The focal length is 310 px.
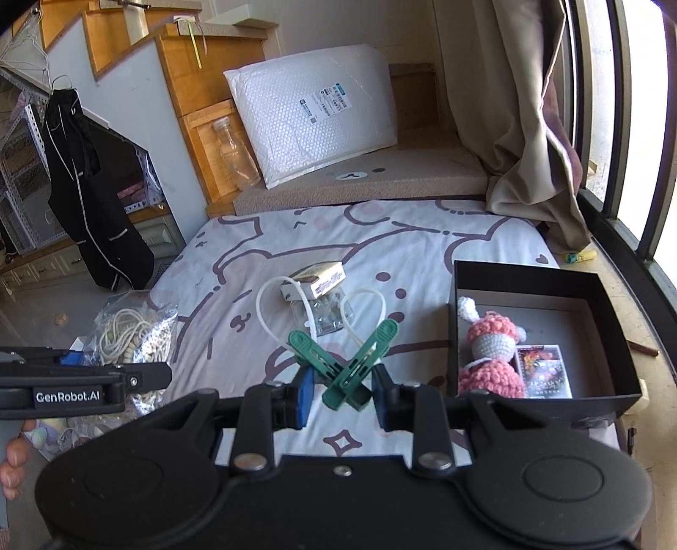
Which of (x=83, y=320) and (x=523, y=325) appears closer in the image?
(x=523, y=325)

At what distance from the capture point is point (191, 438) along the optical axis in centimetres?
6.0

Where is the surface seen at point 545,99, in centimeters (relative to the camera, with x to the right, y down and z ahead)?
(36.5, -35.4, 40.5)

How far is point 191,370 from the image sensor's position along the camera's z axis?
0.373 metres

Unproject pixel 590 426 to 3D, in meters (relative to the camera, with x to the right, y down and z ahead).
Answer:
(0.252, 0.137, 0.227)

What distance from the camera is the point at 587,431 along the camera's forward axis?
227 mm

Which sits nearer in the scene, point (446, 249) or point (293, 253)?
point (446, 249)

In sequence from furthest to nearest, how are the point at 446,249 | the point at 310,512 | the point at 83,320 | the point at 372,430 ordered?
the point at 83,320, the point at 446,249, the point at 372,430, the point at 310,512

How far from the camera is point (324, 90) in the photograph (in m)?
0.656

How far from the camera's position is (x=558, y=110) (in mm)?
458

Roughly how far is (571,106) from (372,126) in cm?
50.4

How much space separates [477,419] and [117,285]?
3.993 feet

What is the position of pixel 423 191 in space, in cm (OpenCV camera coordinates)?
(15.5, -20.2, 59.0)

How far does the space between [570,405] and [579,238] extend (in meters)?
0.427

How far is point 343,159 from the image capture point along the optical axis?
736 mm

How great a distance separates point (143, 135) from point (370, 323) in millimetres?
718

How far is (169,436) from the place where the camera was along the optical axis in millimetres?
58

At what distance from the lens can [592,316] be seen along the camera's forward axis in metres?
0.304

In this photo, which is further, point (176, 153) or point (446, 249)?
point (176, 153)

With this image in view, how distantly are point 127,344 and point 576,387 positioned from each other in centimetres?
41.3

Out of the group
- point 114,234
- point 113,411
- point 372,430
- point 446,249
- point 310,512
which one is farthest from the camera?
point 114,234

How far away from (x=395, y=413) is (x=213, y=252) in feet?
1.902

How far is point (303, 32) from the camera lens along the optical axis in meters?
0.824
